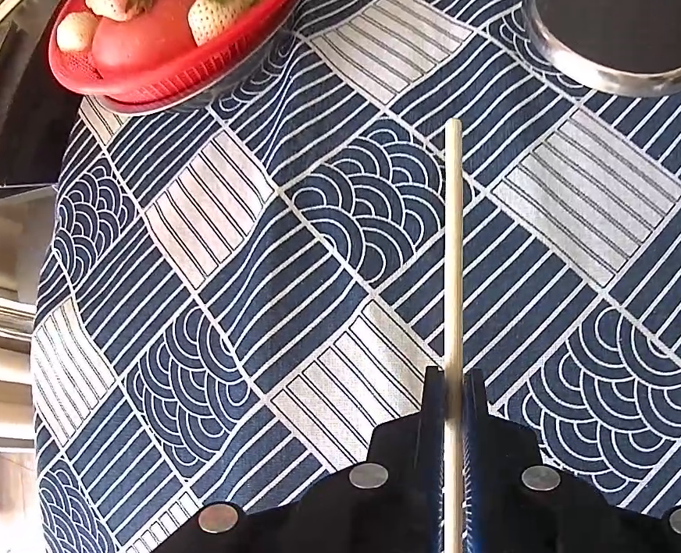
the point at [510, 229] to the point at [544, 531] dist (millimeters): 170
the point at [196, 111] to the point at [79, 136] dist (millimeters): 113
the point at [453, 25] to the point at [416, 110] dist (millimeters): 67
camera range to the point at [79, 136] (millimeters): 323
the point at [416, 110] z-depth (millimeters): 244
